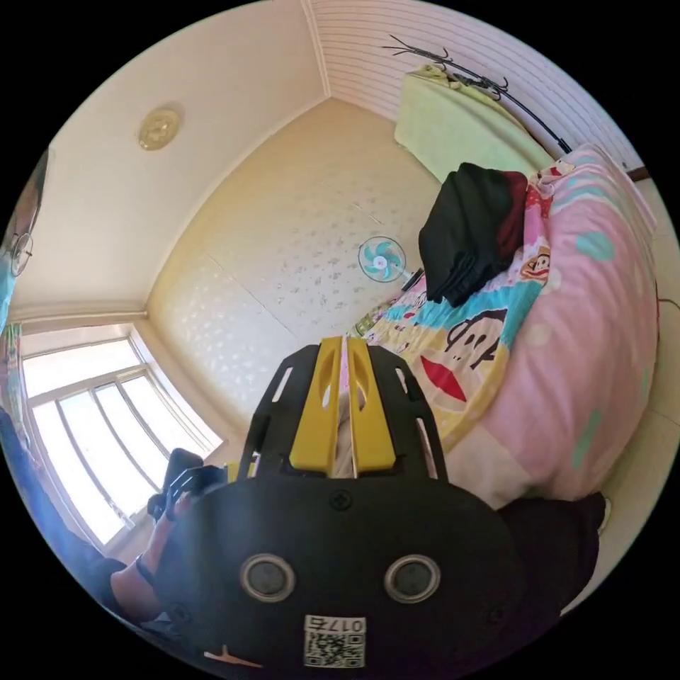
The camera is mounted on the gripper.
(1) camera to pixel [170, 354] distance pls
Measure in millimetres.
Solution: 2081mm.
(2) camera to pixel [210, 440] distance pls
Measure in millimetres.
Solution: 1845mm.
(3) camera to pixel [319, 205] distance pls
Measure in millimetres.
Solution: 1633mm.
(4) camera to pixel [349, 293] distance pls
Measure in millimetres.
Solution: 1813mm.
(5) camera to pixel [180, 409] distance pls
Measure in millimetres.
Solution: 1801mm.
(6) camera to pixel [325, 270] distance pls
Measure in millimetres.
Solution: 1802mm.
